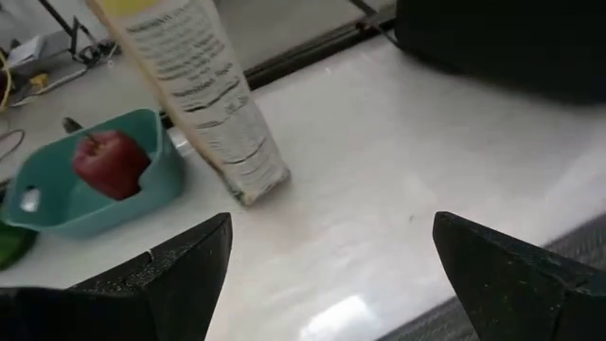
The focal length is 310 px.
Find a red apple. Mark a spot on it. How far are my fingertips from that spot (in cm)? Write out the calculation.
Where the fingertips would meet: pixel (334, 227), depth ≈ 11.0 cm
Red apple: pixel (110, 162), depth ≈ 27.4 cm
Ahead = object depth - fingertip depth = 27.4 - 11.0 = 16.4 cm
Right of the fingertips ≈ -18.6 cm
Down from the fingertips ≈ -2.9 cm
Distance = √(ahead² + right² + down²) = √(16.4² + (-18.6)² + (-2.9)²) = 25.0 cm
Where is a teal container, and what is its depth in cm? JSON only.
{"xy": [93, 214], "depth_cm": 29.0}
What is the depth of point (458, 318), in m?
0.221
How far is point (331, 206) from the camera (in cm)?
29.6
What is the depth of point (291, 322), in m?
0.245
